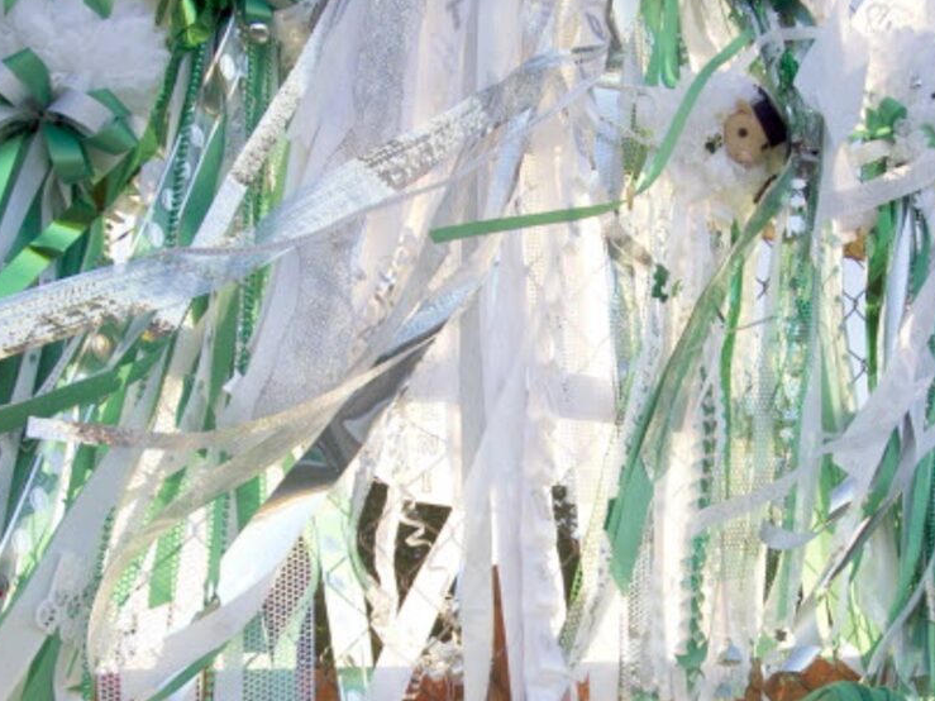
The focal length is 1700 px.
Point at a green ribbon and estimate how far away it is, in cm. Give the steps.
Pixel: (671, 396)
Endpoints: (614, 577), (785, 168)
Apparent size = sqrt((785 - 614)^2 + (577 - 168)^2) = 443 px
Physical size ≈ 47.5 cm
Distance = focal length * physical size / apparent size = 1700 * 47.5 / 443 = 182.3 cm
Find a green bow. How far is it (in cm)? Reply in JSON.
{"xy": [36, 119], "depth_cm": 132.9}
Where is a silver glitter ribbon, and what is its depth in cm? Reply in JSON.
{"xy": [203, 268], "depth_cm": 132.0}
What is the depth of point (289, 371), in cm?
145.5
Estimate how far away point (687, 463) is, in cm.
190.9
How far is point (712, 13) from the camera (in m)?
2.030
